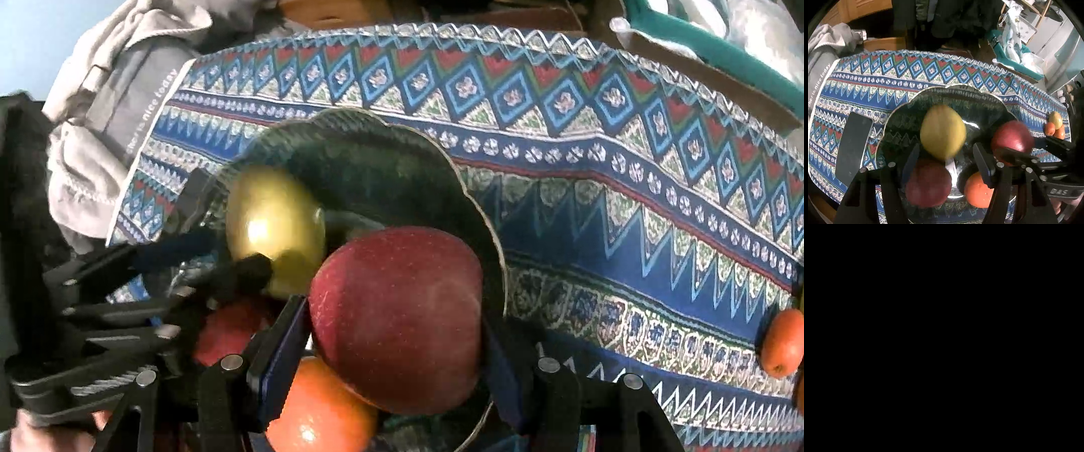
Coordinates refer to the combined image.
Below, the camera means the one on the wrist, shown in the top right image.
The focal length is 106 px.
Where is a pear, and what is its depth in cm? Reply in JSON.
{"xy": [943, 131], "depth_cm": 11.6}
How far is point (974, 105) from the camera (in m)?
0.182
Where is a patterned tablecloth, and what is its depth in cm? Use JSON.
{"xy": [915, 71], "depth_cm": 20.9}
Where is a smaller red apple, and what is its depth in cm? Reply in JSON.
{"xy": [929, 183], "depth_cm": 10.5}
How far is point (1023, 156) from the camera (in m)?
0.086
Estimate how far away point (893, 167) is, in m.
0.069
